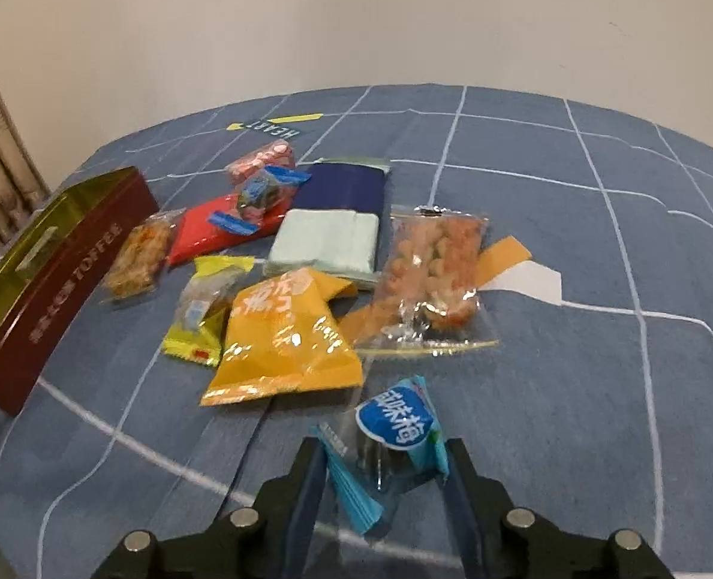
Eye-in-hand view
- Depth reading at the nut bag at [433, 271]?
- about 16.2 centimeters
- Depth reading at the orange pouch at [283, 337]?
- about 14.1 centimeters
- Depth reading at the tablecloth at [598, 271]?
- about 16.9 centimeters
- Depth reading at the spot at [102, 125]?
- about 63.8 centimeters
